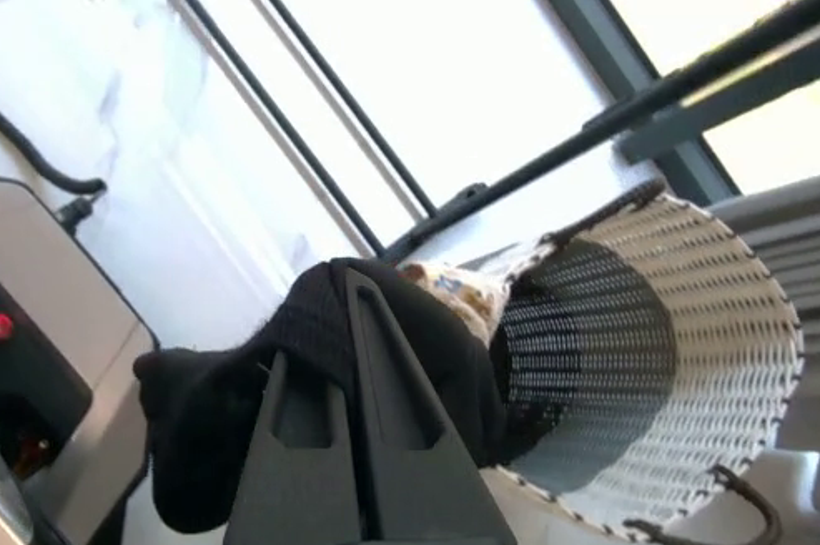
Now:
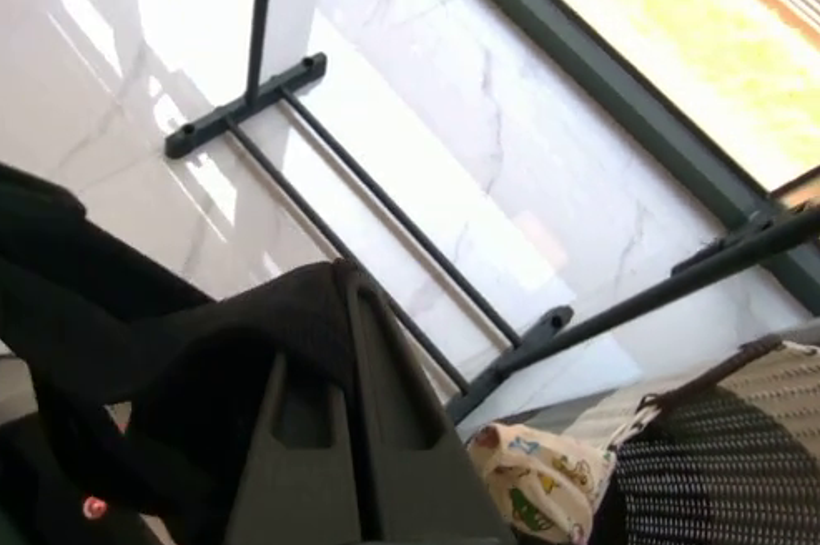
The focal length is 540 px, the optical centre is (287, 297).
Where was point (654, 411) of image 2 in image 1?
[550, 247]
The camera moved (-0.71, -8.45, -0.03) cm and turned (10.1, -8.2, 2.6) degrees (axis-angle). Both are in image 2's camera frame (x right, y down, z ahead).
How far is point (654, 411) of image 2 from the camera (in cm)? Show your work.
In image 1: (550, 247)
Lens distortion: small
Corrected for the turn = (550, 247) rotated by (-10.1, 8.2, -2.6) degrees = (652, 328)
Disparity in y = 328 - 411 = -83 px
Pixels from centre = 328 - 297 = 31 px
Depth = (focal length * move down - pixels from centre * move ahead) / disparity = (540 * (-8.45) - 31 * (-0.03)) / (-83) = (-4563 - (-0.93)) / (-83) = -4562.07 / (-83) = 55.0 cm
